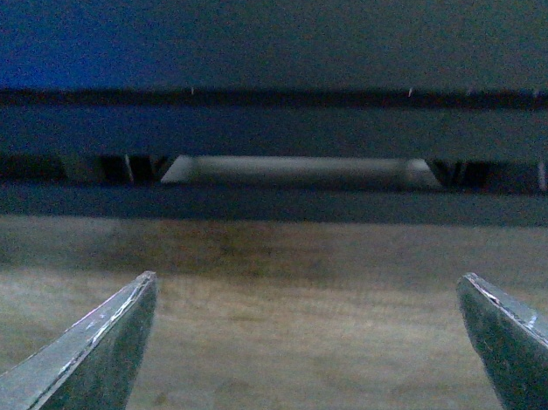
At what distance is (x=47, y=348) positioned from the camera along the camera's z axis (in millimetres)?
68

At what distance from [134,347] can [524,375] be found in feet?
0.299

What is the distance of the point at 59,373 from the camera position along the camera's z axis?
0.062 metres

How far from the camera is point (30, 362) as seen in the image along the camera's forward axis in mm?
65

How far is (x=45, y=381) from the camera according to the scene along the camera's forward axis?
0.197 feet

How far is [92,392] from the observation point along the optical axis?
7.0cm

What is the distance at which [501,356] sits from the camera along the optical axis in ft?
0.271

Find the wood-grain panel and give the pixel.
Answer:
(301, 333)

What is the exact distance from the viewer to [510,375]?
8.0 cm

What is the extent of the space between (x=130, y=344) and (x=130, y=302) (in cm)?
1.1

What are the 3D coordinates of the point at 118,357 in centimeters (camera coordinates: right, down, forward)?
(-3.6, 3.5, 7.9)

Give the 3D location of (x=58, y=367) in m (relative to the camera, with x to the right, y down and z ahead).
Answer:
(-0.039, 0.030, 0.063)

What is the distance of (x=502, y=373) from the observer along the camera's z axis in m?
0.082
